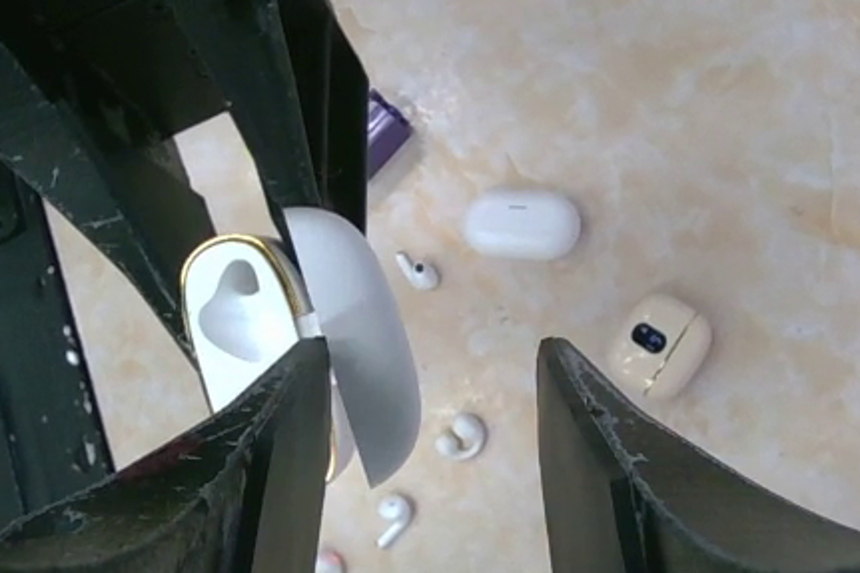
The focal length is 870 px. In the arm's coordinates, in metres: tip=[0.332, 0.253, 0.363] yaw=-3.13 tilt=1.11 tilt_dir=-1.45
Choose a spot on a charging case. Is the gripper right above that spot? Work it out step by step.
Charging case: pixel (262, 304)
Spot straight below the gripper: (575, 412)
Error right in the image ≈ -0.036 m
Error up in the image ≈ 0.010 m
Image right, in the arm's axes = (cos(yaw), sin(yaw)) = (cos(-3.13), sin(-3.13)) = (-1.000, -0.012)
Image up, in the arm's axes = (-sin(yaw), cos(yaw)) = (0.012, -1.000)
Move = error right × image right + error up × image up = -0.036 × (-1.000, -0.012) + 0.010 × (0.012, -1.000) = (0.036, -0.010) m
Goal = tip + move = (0.332, 0.253) + (0.036, -0.010) = (0.368, 0.243) m
Distance to move = √(0.036² + (-0.010)²) = 0.037 m
Lined up (within 0.02 m)? 0.037 ≥ 0.02, so no
